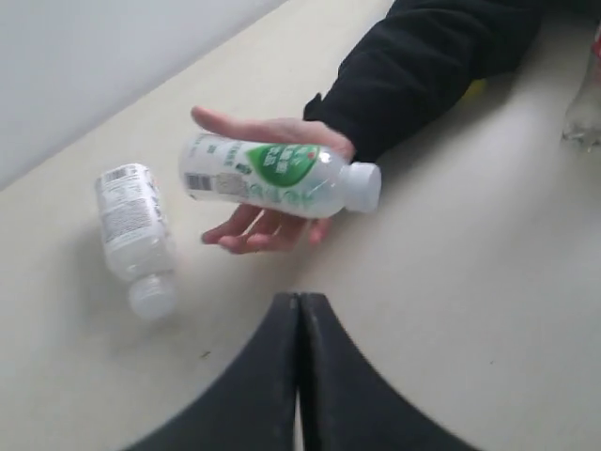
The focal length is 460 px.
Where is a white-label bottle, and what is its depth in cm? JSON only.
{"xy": [305, 180], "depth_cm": 33.9}
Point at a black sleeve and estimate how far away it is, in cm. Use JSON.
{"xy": [418, 60], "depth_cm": 47.9}
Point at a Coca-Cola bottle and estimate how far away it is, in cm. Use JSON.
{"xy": [583, 116], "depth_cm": 51.4}
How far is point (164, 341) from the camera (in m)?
0.443
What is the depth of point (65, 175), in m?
0.614
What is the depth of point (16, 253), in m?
0.539
